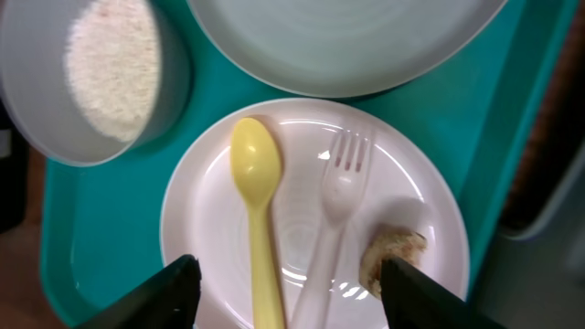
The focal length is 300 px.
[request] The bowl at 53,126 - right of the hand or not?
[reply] No.
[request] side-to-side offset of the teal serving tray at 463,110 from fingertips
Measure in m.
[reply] 0.097 right
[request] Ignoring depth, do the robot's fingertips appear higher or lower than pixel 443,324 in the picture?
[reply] Higher.
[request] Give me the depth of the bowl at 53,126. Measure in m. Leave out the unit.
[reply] 0.200
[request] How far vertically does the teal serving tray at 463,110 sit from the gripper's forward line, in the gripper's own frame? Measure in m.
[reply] 0.029 up
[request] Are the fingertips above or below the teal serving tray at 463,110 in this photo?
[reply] Below.
